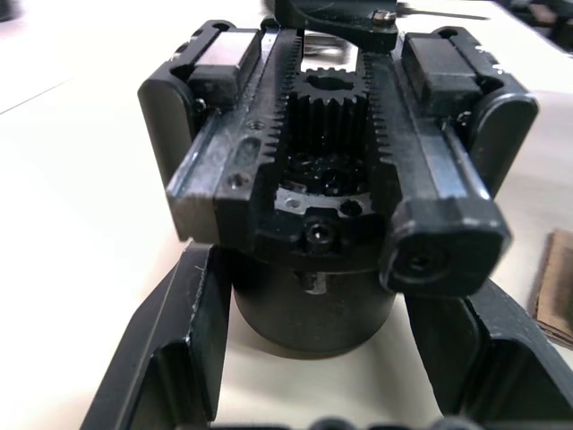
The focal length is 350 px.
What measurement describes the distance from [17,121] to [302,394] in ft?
0.732

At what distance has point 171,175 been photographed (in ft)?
0.204

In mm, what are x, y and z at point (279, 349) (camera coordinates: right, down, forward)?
(-2, 36, 93)

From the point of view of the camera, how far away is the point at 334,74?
67mm

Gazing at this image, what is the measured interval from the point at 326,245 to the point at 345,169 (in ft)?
0.058

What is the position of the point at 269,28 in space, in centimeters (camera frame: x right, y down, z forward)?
(-0.4, -4.0, 7.6)

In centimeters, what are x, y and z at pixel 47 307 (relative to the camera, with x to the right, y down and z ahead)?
(-7.0, 2.7, 10.1)

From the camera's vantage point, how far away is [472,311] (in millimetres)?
62

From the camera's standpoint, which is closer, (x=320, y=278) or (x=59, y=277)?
(x=320, y=278)

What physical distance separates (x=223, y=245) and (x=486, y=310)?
0.047m

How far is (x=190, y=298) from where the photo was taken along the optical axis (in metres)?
0.063

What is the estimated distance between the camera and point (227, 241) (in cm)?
5.0

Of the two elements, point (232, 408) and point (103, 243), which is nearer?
point (232, 408)

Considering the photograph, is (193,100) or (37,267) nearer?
(193,100)

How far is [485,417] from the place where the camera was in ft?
0.200

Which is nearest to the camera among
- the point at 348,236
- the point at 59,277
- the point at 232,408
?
the point at 348,236

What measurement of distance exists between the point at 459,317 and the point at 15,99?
0.283 meters

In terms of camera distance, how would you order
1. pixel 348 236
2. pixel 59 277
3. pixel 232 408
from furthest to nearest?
pixel 59 277 → pixel 232 408 → pixel 348 236

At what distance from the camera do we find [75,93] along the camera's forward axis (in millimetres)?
237

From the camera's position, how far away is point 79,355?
0.089 m

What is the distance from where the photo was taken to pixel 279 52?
0.070 meters

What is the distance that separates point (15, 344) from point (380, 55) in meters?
0.114
